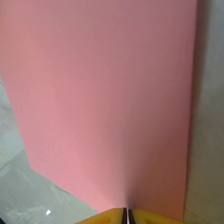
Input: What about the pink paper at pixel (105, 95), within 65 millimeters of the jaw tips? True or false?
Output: True.
